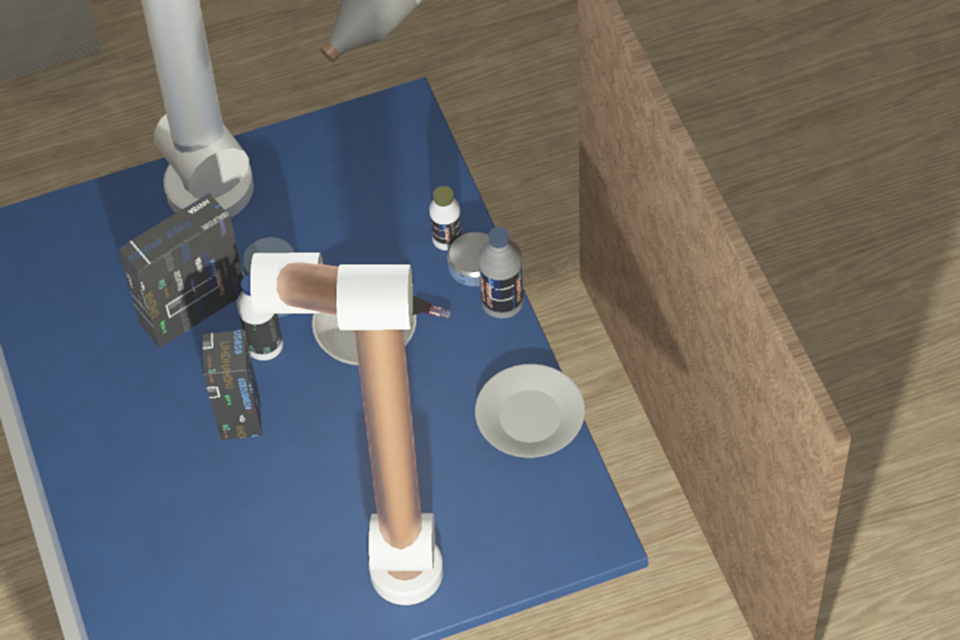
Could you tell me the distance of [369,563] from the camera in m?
3.218

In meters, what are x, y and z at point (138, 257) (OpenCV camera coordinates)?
(-0.499, -0.091, 3.318)

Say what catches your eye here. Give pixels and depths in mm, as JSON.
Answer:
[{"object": "box", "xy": [231, 384], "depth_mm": 3254}]

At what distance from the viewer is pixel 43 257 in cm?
357.7

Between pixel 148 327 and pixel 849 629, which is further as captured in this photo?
pixel 849 629

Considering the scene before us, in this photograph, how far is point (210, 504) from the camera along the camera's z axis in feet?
10.884

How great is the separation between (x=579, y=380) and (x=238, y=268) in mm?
1009

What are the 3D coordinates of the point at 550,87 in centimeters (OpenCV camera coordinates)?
(14.5, -47.9, 468.2)

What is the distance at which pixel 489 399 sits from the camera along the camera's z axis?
3.382 metres

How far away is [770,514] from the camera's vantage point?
3603 mm

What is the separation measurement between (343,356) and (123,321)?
35.4 centimetres

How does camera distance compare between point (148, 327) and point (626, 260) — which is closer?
point (148, 327)

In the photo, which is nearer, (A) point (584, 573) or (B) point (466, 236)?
(A) point (584, 573)

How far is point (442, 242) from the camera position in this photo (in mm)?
3538

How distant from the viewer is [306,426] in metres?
3.385

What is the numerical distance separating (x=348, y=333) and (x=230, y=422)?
24.8cm

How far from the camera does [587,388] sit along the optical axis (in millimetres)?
4273

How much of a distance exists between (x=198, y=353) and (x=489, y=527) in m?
0.541
